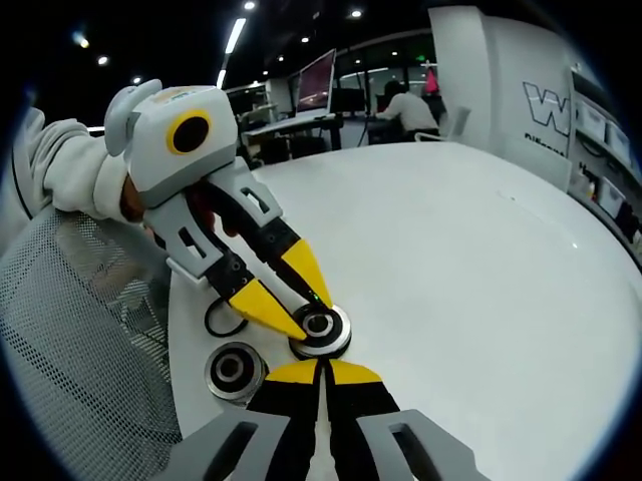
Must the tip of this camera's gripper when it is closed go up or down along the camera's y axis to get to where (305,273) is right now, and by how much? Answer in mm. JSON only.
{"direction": "up", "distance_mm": 50}

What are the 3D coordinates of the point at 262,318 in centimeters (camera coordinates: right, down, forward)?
(-3.4, 3.5, 11.0)

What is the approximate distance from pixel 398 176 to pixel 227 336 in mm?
392

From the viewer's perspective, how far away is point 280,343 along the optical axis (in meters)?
0.142

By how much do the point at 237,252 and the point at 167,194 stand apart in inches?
5.50

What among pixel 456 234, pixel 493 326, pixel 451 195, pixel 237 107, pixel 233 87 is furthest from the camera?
pixel 233 87

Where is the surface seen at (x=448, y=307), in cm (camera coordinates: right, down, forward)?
(10.3, 4.3, 14.9)

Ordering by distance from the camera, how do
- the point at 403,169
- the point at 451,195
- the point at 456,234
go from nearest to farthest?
the point at 456,234 < the point at 451,195 < the point at 403,169

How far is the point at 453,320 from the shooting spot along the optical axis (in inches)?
5.47

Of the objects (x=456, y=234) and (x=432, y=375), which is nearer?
(x=432, y=375)

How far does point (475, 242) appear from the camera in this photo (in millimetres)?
209

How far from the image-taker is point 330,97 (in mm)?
509

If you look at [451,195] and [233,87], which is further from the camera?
[233,87]

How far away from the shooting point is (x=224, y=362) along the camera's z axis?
111 millimetres

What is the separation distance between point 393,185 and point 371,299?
0.823 feet

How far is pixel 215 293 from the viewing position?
18.5cm

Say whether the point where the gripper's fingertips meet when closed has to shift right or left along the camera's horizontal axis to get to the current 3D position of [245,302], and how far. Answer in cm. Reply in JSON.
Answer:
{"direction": "left", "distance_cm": 4.7}

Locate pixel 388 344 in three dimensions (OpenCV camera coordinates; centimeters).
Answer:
(4.5, 6.3, 13.4)

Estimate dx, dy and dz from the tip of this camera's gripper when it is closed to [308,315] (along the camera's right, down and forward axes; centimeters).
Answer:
(-1.4, -2.2, 1.0)

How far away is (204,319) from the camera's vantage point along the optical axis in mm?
161

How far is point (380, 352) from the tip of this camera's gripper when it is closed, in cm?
3.5

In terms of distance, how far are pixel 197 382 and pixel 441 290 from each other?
21.2cm

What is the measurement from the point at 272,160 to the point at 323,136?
4.362 feet

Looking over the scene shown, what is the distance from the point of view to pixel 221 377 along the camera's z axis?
102 millimetres

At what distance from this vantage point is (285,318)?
0.115m

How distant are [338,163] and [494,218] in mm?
360
